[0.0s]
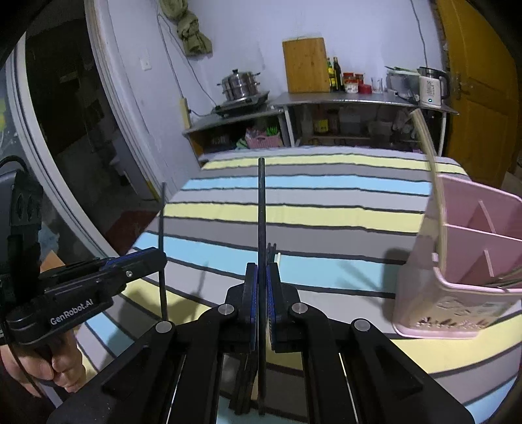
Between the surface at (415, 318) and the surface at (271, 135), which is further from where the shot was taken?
The surface at (271, 135) sits farther back.
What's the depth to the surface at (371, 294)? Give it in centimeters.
Looks like 20 cm.
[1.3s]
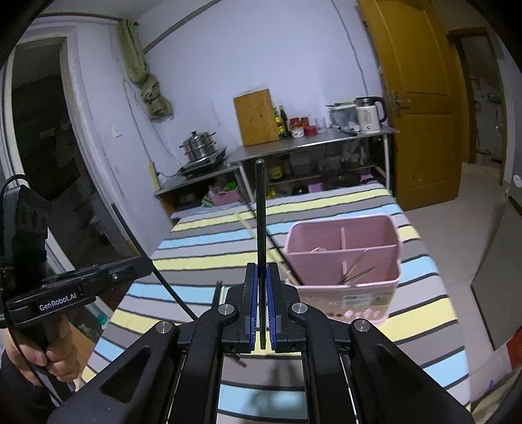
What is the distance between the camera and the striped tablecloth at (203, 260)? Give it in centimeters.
Roughly 51 cm from the viewpoint.
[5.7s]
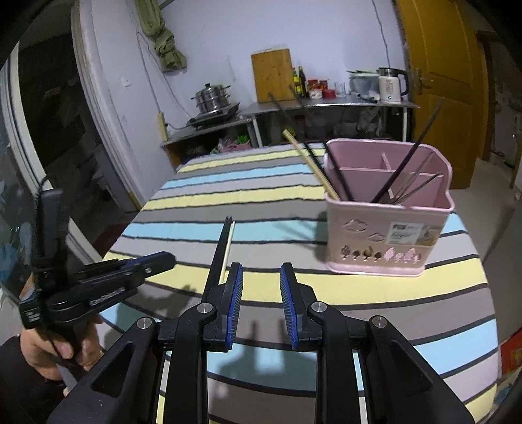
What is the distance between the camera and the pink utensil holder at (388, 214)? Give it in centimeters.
Approximately 16 cm.
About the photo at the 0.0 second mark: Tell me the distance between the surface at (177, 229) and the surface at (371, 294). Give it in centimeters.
My estimate is 36 cm.
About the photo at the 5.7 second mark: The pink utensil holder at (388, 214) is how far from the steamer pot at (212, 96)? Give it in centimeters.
145 cm or so.
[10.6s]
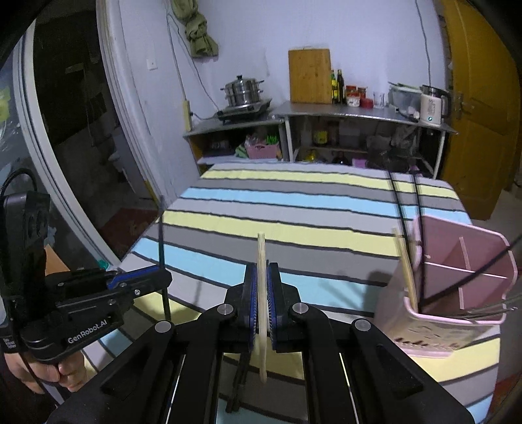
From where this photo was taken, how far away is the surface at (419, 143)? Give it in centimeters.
Approximately 110 cm.
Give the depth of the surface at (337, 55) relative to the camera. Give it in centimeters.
100 cm, roughly.
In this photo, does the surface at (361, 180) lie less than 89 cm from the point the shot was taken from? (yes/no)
yes
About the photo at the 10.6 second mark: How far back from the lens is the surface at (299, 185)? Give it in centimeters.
Roughly 48 cm from the viewpoint.
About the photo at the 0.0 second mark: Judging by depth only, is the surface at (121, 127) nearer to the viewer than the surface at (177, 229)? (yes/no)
no
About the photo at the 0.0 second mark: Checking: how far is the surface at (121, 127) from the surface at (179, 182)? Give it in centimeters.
Estimated: 61 cm.
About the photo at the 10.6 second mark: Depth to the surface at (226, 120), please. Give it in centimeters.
I'd estimate 123 cm.
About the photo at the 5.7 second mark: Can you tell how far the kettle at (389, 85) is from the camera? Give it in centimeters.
Close to 81 cm.
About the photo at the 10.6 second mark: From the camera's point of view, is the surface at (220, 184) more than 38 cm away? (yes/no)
yes
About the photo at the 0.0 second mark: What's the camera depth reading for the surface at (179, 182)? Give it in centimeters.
Around 138 cm.
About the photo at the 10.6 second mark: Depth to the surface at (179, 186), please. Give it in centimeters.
Its depth is about 142 cm.
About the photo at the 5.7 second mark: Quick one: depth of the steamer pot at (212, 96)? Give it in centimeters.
Roughly 122 cm.
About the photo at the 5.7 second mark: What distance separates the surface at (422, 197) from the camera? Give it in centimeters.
Roughly 18 cm from the viewpoint.
